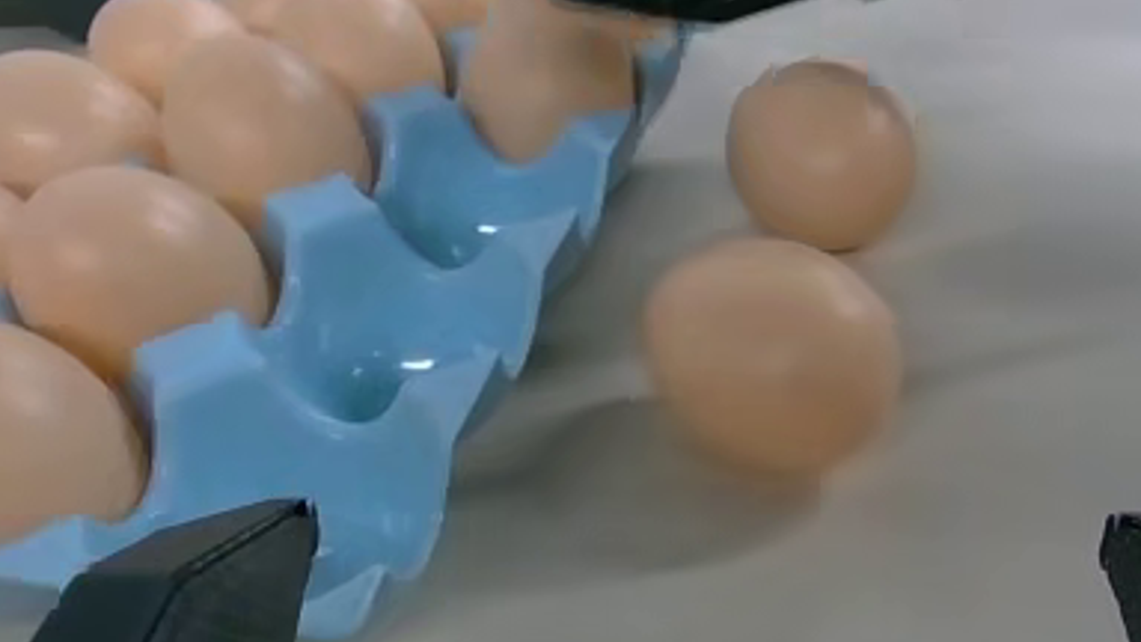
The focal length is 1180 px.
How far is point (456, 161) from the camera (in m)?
0.248
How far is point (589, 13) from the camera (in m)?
0.236
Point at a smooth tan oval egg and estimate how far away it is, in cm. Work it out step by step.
Location: (126, 257)
Edge pixels: (20, 307), (234, 220)
Size in the image = √((234 - 20)² + (307 - 220)²) = 231 px
Real size ≈ 3.7 cm
Depth = focal length · real size / size in the image = 1180 · 3.7 / 231 = 18.9 cm
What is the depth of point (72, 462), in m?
0.180
